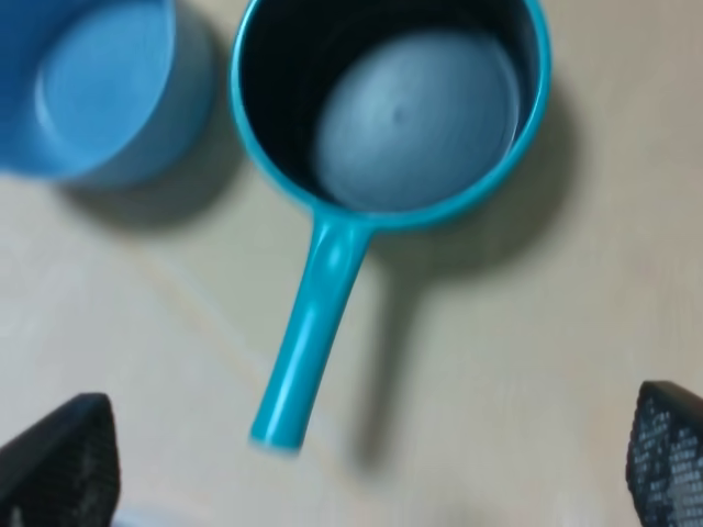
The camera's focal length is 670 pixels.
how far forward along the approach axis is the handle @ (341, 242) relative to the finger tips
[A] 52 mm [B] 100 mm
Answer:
B
